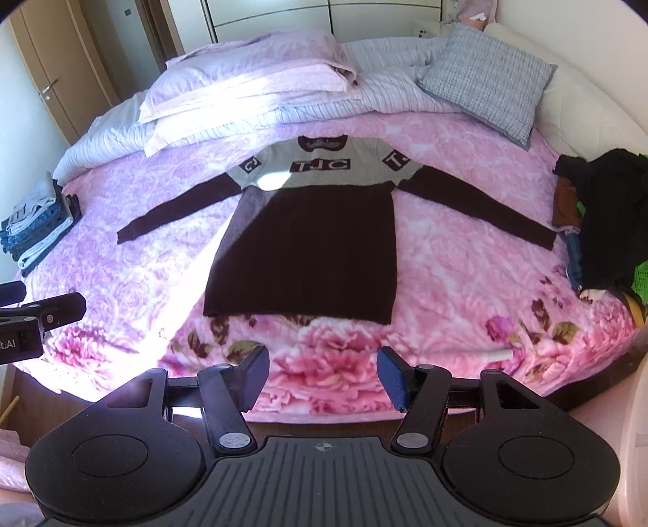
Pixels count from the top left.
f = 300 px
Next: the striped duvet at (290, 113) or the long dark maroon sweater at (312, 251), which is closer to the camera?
the long dark maroon sweater
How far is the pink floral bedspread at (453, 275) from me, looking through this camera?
about 54 cm
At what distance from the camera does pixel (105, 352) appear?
about 51 cm
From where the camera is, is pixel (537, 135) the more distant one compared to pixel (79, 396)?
yes
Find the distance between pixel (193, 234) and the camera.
about 69 cm
